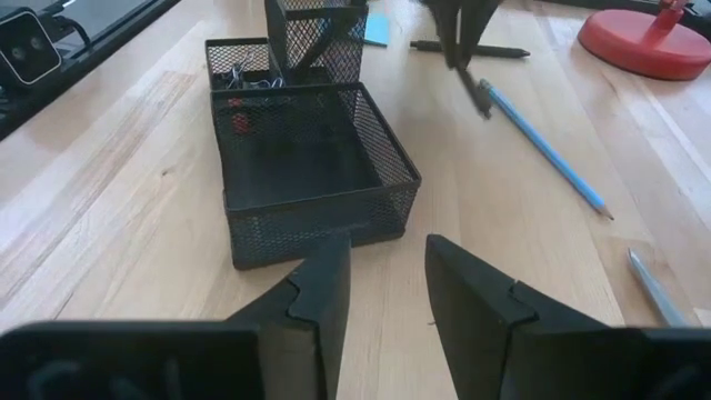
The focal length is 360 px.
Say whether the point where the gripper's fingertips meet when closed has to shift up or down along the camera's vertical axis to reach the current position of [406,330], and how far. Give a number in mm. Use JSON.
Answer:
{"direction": "down", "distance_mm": 50}

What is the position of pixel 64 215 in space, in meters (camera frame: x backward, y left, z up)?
(-0.219, 0.176, -0.009)

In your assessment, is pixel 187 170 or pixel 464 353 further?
pixel 187 170

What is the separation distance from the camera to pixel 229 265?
8.16 inches

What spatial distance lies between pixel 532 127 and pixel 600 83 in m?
0.147

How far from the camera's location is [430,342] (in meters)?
0.188

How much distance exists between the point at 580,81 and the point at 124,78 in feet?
1.526

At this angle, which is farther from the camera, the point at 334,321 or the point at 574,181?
the point at 574,181

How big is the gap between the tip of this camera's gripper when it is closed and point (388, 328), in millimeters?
96

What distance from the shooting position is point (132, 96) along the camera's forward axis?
0.306 metres

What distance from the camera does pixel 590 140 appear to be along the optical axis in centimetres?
32.7

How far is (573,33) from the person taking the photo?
0.496m

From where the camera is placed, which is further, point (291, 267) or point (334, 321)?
point (291, 267)

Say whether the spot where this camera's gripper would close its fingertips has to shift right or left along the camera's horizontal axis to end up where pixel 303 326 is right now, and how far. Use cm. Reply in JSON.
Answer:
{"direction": "left", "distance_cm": 1.9}

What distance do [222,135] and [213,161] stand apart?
0.020 m

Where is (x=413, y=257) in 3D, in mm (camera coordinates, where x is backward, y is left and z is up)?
(-224, -36, -35)

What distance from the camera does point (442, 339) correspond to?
9.2 centimetres

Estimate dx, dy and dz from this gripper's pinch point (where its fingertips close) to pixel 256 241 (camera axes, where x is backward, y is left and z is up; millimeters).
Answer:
(-84, 63, -3)

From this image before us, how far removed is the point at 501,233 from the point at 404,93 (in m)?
0.172

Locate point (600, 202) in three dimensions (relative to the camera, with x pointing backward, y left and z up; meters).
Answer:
(-0.267, -0.182, -0.002)

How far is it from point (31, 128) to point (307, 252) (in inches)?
9.29

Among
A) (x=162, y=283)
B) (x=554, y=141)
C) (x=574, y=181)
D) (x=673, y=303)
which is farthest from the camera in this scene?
(x=554, y=141)

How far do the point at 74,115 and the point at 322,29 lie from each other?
20.8 cm

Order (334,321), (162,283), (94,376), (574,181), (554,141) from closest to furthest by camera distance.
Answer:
(94,376)
(334,321)
(162,283)
(574,181)
(554,141)

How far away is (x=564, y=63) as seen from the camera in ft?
1.412

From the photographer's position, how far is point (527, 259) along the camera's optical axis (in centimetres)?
23.1

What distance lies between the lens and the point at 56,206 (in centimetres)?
22.3
